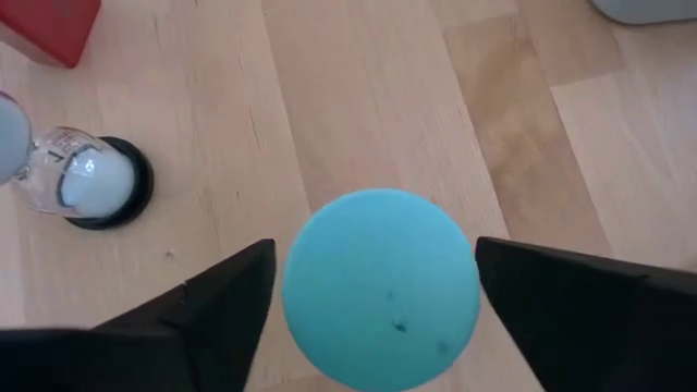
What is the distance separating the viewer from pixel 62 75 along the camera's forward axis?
0.615 ft

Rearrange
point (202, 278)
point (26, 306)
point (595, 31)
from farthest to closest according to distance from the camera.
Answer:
1. point (595, 31)
2. point (26, 306)
3. point (202, 278)

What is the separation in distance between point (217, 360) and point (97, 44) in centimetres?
20.0

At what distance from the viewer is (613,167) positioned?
0.604 ft

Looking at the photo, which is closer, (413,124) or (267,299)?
(267,299)

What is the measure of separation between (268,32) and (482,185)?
0.141 m

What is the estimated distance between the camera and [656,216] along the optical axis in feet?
0.590

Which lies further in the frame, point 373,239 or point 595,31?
point 595,31

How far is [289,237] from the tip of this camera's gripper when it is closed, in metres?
0.077

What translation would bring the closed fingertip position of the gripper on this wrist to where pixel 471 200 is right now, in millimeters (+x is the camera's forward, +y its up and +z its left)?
(71, 16, -52)

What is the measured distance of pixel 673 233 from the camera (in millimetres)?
179

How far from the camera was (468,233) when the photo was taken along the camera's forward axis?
177 mm

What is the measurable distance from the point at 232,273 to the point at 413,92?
145 mm

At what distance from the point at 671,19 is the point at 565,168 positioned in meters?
0.103

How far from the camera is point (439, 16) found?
19.7 centimetres

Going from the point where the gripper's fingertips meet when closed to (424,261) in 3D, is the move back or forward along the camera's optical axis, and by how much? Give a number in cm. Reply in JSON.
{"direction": "back", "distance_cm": 3.1}

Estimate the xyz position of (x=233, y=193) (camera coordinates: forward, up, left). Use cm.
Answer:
(17.8, 0.1, 5.8)

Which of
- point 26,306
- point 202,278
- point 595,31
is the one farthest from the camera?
point 595,31

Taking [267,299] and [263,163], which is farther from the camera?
[263,163]

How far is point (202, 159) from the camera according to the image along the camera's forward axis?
181 millimetres

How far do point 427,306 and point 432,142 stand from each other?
0.123m

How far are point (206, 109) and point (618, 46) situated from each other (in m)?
0.228

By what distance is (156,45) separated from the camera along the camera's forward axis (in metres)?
0.191

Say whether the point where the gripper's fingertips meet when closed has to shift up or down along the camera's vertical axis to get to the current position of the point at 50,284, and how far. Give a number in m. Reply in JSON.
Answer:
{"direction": "down", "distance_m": 0.024}

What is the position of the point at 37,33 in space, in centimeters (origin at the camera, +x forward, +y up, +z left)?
(16.4, 7.6, 14.5)

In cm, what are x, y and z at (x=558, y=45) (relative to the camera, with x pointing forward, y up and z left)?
(19.6, 8.4, -11.7)

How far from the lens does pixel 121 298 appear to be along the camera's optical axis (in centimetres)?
16.8
